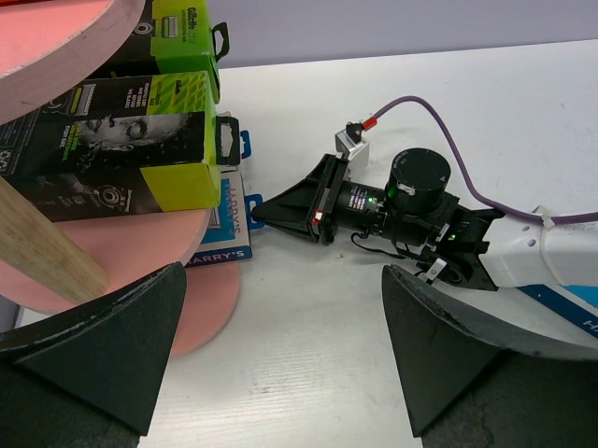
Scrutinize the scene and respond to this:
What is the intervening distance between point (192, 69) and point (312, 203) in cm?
18.8

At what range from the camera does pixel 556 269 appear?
0.30 meters

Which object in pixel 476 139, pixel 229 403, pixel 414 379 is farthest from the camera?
pixel 476 139

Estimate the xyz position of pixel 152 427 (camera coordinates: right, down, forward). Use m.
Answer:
(-0.151, 0.208, 0.381)

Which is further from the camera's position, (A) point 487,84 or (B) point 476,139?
(A) point 487,84

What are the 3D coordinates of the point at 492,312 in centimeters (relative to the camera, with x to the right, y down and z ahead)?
(23.9, 10.2, 44.5)

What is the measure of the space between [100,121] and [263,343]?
0.937 ft

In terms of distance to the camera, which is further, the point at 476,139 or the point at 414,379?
the point at 476,139

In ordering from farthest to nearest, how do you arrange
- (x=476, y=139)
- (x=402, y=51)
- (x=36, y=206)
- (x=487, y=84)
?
(x=402, y=51) → (x=487, y=84) → (x=476, y=139) → (x=36, y=206)

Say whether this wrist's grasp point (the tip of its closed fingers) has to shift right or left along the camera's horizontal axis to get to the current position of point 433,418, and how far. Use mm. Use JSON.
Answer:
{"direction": "right", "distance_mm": 41}

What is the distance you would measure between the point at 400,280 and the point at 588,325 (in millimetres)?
436

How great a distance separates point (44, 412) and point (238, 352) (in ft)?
1.22

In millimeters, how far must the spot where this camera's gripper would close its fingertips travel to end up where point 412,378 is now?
62

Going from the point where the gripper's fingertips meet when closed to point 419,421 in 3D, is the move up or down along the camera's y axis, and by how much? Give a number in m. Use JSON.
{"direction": "down", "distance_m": 0.039}

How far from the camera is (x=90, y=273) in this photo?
0.769ft

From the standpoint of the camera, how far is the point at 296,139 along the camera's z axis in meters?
0.59

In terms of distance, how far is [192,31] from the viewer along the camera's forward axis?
1.056ft

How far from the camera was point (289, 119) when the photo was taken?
61.4cm

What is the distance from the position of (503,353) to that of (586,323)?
47.6 cm

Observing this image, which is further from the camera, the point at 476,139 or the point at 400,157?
the point at 476,139

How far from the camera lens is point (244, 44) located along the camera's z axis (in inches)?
25.89

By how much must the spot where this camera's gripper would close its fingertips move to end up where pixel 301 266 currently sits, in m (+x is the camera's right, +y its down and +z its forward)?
(0.010, 0.032, 0.327)

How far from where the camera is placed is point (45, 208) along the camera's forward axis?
0.859ft

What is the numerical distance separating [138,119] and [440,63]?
62.2 centimetres

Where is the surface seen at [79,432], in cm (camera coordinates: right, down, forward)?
(-4.6, 4.4, 7.8)

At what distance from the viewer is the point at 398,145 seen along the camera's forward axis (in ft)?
1.91

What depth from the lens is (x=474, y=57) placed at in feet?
2.30
